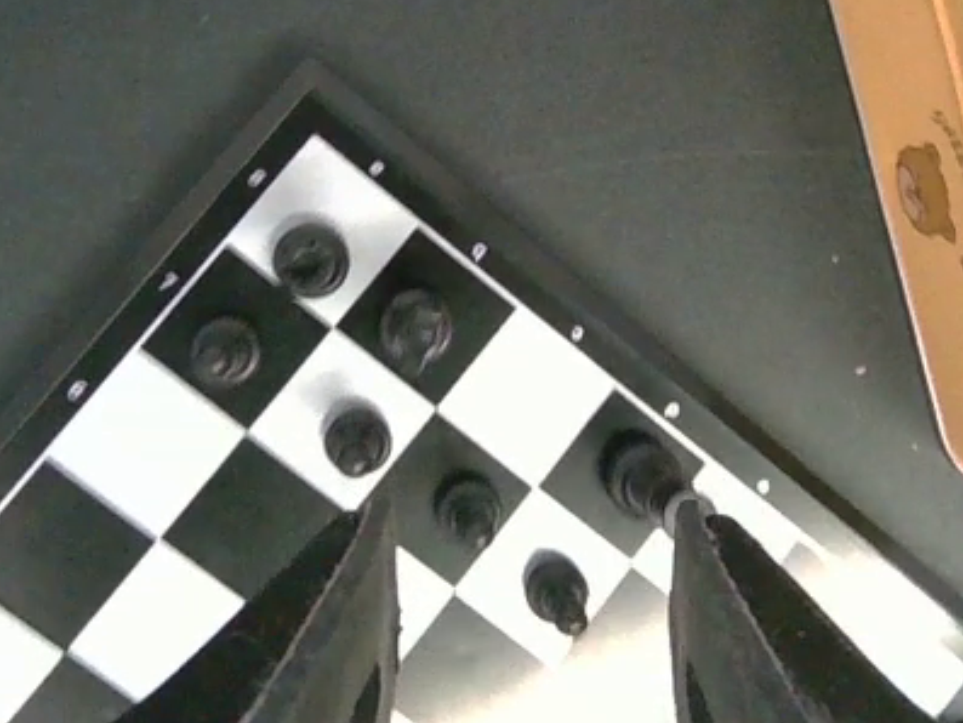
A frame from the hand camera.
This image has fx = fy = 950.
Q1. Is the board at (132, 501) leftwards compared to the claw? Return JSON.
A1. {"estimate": true}

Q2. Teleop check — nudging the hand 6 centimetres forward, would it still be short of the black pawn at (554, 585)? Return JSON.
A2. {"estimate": true}

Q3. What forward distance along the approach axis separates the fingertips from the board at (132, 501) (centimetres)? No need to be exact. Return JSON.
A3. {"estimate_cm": 10}

